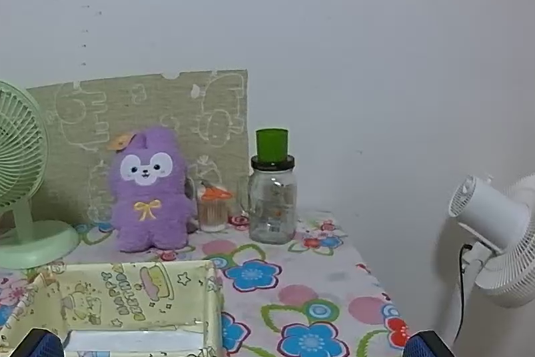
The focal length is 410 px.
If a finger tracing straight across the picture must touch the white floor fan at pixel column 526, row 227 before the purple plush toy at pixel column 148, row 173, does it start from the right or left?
right

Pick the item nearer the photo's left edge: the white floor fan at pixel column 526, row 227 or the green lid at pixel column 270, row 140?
the green lid

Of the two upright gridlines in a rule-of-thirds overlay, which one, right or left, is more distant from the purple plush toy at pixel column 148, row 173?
right

